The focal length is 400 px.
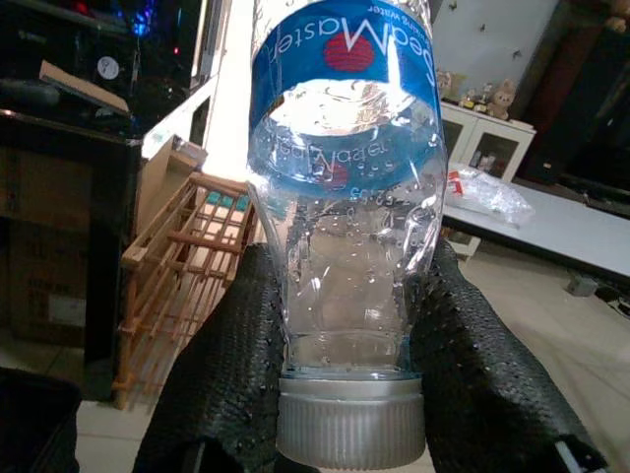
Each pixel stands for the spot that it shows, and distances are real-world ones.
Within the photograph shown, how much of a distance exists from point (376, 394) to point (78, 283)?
3.531ft

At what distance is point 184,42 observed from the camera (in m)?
1.151

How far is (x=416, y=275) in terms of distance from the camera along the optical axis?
8.0 centimetres

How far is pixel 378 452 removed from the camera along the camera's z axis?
6.6 centimetres

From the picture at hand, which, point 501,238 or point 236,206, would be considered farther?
point 236,206

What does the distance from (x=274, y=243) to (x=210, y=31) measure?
5.327 feet

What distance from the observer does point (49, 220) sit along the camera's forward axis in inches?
33.52

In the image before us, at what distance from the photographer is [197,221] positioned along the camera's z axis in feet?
3.510

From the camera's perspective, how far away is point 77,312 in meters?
1.003

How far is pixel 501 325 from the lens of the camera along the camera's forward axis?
6.8cm

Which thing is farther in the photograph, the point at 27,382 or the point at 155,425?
the point at 27,382

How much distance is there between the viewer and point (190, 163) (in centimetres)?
136.5

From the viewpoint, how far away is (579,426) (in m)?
0.063

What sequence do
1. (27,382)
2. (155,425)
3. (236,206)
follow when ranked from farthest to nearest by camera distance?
(236,206), (27,382), (155,425)

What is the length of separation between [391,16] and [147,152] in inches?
31.51

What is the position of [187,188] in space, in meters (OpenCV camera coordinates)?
(-0.371, -0.126, 1.154)

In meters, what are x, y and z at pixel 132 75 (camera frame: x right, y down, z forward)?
(-0.427, -0.366, 0.924)

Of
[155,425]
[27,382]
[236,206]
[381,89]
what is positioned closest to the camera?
[155,425]

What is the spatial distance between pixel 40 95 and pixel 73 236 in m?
0.327

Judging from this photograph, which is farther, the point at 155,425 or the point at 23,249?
the point at 23,249

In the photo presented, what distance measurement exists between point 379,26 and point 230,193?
3.703ft

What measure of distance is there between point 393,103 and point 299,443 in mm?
70

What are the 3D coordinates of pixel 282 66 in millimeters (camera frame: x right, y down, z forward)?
(-8, -38, 90)
